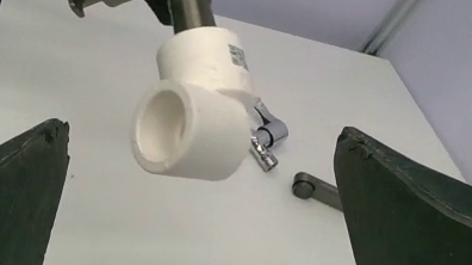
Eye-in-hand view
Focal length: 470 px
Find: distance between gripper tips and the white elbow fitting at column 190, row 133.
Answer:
Roughly 0.004 meters.
